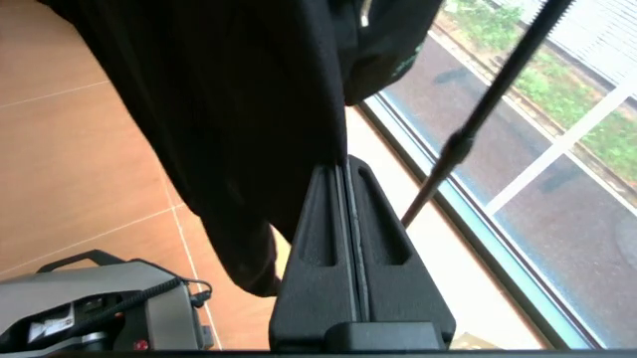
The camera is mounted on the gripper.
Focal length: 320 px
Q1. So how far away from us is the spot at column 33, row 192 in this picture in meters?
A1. ~1.15 m.

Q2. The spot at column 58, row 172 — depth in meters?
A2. ~1.20 m.

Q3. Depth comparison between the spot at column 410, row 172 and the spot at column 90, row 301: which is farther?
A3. The spot at column 410, row 172.

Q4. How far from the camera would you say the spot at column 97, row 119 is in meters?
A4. ~1.34 m.

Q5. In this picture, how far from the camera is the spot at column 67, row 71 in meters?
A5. ~1.48 m.

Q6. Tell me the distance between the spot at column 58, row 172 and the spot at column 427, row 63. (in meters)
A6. ~1.44 m.

